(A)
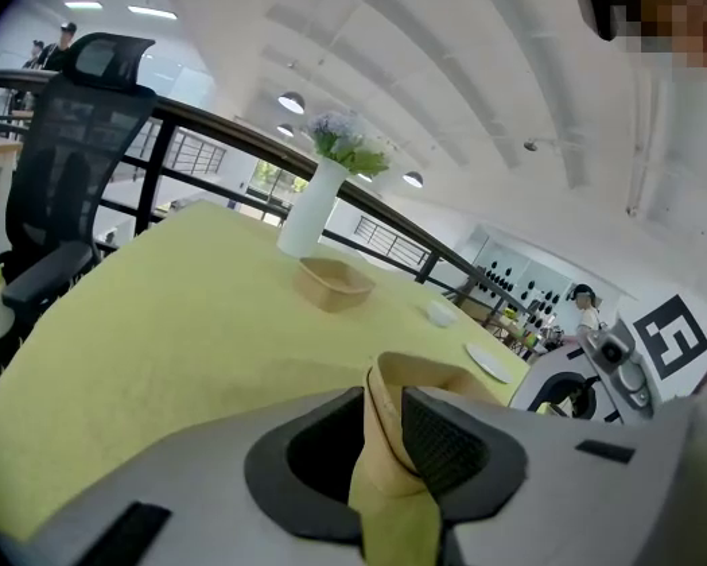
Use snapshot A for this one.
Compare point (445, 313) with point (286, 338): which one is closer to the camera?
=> point (286, 338)
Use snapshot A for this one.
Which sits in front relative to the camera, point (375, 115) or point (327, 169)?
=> point (327, 169)
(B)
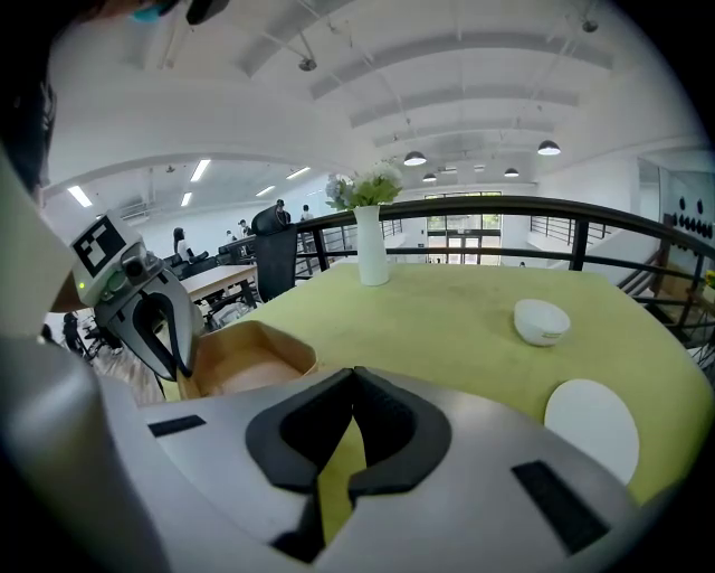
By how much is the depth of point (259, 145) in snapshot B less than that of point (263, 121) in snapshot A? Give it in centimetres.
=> 275.3
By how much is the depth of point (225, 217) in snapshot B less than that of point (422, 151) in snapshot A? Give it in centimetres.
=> 71.9
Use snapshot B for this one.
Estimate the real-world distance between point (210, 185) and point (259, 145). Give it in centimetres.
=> 269.9
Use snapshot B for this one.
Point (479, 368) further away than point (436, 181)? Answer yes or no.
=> No
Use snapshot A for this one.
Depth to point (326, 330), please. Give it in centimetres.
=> 28.3
